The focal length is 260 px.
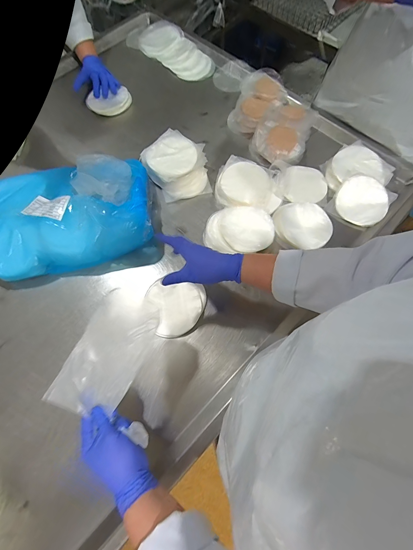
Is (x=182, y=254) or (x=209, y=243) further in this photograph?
(x=209, y=243)

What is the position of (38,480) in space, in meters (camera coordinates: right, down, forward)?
(-0.315, 0.386, 0.490)

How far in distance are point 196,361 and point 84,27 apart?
1.05 m

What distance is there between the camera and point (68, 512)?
476 mm

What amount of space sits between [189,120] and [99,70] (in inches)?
12.75

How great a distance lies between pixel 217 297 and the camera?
1.908ft

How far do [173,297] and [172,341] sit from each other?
0.09 metres

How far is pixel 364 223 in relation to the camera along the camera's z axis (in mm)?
648

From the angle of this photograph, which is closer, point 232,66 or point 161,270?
point 161,270

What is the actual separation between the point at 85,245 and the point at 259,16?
1.28 meters

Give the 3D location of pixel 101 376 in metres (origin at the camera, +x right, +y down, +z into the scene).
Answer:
(-0.162, 0.158, 0.405)

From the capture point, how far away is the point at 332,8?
56.7cm

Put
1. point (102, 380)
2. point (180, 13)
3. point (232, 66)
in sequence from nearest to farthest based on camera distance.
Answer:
point (102, 380)
point (232, 66)
point (180, 13)

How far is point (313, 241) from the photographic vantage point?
0.60 metres

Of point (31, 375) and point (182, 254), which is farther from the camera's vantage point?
point (31, 375)

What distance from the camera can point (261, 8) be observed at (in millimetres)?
1080

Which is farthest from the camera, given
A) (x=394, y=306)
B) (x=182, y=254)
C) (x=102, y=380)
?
(x=182, y=254)

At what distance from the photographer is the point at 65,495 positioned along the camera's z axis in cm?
48.7

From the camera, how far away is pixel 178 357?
1.823 ft

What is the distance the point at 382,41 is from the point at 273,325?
0.66 metres

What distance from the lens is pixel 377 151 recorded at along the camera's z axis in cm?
70.3

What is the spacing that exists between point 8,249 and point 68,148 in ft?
1.18

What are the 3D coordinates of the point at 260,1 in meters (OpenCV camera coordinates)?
(0.223, -1.121, 1.072)
